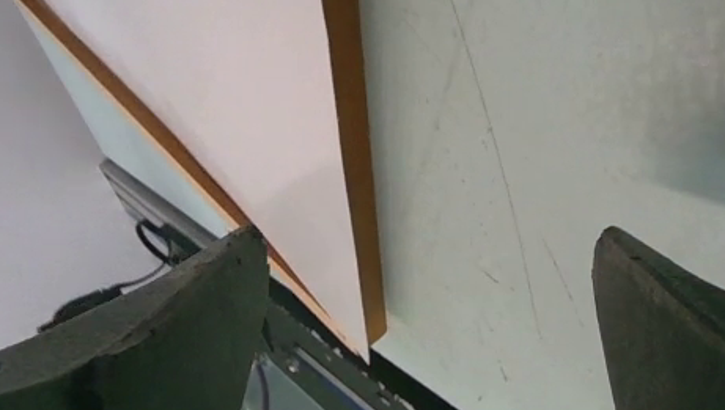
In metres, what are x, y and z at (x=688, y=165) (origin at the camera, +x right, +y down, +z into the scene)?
(0.070, -0.008, 0.139)

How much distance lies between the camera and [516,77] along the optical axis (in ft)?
0.550

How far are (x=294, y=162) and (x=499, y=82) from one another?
16.7 cm

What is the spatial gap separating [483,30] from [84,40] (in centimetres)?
46.3

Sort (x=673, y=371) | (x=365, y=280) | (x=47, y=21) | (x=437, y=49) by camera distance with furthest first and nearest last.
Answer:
(x=47, y=21) → (x=365, y=280) → (x=437, y=49) → (x=673, y=371)

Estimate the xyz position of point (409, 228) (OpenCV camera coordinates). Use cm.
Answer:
(1.9, 0.9, 26.8)

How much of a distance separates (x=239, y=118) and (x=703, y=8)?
26.9cm

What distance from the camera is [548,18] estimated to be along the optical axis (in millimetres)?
148

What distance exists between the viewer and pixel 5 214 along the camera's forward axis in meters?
0.839

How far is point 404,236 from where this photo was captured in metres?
0.275

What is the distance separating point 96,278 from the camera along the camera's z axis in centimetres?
92.3

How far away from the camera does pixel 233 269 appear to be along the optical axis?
12.5cm

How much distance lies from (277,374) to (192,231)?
159 mm

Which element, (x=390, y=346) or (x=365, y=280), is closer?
(x=365, y=280)

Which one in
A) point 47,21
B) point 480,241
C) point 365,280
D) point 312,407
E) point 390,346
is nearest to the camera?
point 480,241

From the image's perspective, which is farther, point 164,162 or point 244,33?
point 164,162

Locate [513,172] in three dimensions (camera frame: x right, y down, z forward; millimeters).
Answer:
(43, -10, 191)

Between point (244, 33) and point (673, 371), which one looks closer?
point (673, 371)

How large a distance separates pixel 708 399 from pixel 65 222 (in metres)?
0.894

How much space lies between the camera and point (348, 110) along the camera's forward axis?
23.5 cm

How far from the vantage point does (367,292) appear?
0.322 m

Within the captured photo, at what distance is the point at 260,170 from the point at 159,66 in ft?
0.341

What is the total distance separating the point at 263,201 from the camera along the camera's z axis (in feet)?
1.321
